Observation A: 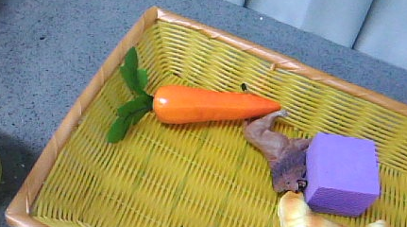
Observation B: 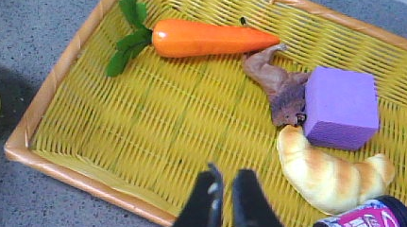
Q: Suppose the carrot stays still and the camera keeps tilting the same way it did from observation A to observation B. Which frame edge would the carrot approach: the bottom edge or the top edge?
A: the top edge
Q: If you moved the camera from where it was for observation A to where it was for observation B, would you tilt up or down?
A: down
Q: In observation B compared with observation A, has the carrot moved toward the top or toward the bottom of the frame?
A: toward the top
